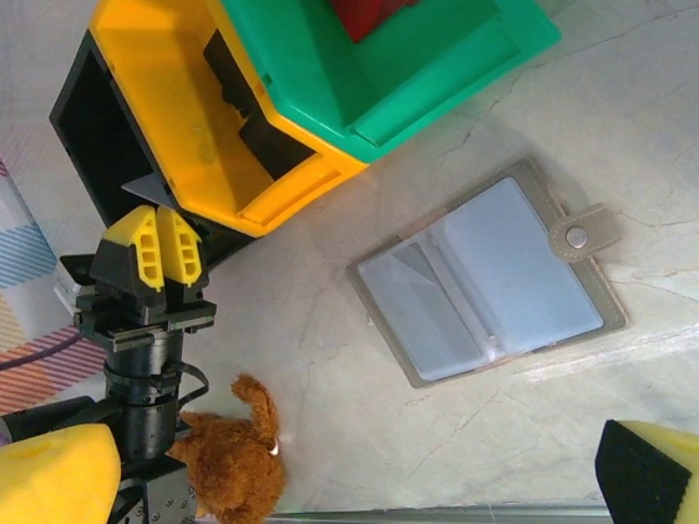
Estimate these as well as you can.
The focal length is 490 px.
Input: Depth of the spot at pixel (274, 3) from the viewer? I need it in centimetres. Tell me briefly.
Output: 26.7 centimeters.
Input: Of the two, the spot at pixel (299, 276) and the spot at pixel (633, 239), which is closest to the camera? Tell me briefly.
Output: The spot at pixel (633, 239), it seems.
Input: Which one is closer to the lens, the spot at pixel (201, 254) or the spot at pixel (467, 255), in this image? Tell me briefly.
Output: The spot at pixel (467, 255), by the look of it.
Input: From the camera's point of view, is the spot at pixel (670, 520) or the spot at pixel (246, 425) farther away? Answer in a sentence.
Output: The more distant is the spot at pixel (246, 425).
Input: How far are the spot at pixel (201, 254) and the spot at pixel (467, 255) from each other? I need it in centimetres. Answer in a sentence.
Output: I'd say 21.7 centimeters.
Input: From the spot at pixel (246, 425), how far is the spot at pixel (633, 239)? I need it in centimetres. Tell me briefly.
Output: Around 41.8 centimeters.
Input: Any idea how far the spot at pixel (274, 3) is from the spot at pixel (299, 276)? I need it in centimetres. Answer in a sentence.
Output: I'd say 20.8 centimeters.
